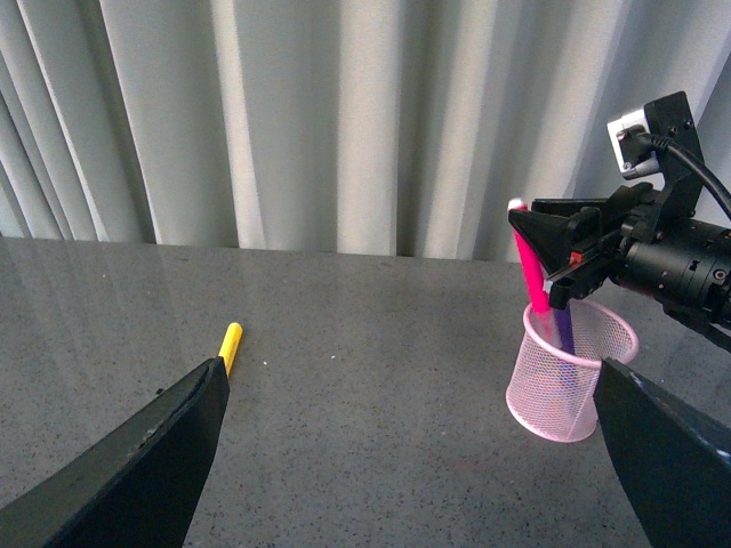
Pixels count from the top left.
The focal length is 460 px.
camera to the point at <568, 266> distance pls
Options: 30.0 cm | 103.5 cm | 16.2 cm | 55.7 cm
30.0 cm
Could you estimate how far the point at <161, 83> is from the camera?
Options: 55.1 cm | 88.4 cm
55.1 cm
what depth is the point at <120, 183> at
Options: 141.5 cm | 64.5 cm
64.5 cm
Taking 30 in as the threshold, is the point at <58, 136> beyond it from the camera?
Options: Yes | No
No
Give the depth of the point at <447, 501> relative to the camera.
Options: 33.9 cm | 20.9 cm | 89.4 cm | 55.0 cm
33.9 cm
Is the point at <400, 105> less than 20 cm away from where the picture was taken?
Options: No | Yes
No
